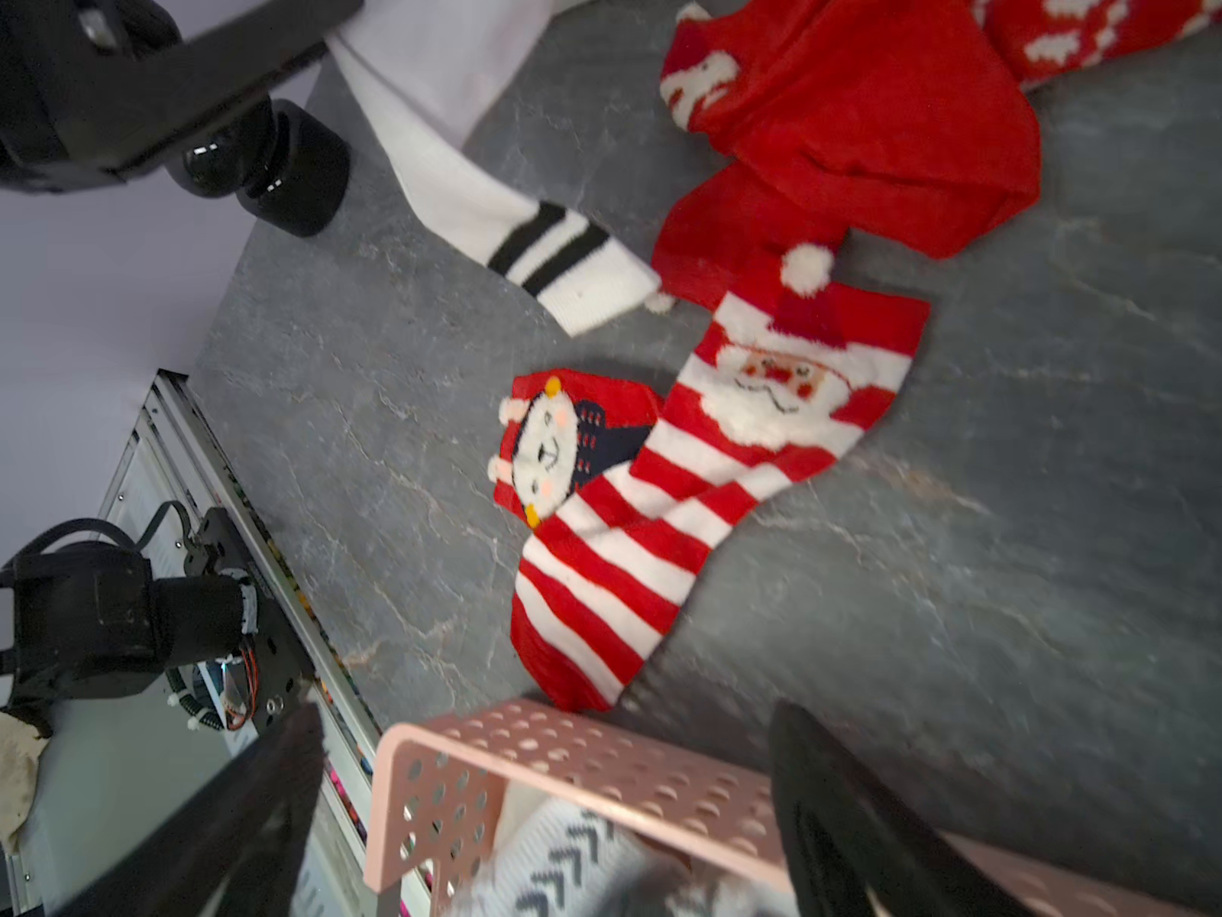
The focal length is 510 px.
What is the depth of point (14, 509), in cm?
57.3
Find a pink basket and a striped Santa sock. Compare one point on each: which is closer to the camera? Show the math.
Pink basket: at (696, 804), depth ≈ 17.7 cm
Striped Santa sock: at (793, 374), depth ≈ 22.0 cm
Comparison: 17.7 < 22.0
Closer: pink basket
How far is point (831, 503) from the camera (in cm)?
21.9
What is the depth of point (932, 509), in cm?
20.0
